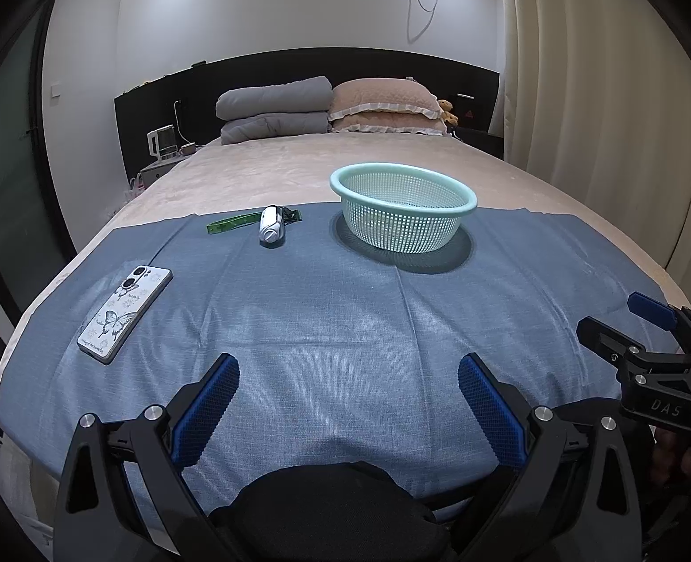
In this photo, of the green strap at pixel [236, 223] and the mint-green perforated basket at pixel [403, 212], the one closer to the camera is the mint-green perforated basket.
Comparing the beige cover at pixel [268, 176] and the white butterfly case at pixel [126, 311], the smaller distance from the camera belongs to the white butterfly case.
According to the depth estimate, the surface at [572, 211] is 53.9 cm from the camera.
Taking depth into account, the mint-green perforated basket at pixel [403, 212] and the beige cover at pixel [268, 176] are 47.0 cm apart.
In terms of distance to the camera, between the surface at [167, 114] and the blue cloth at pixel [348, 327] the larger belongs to the surface at [167, 114].
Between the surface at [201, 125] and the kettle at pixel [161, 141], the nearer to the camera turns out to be the kettle at pixel [161, 141].
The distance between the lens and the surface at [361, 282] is 30.4 cm.
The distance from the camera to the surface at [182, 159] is 130.1 cm.
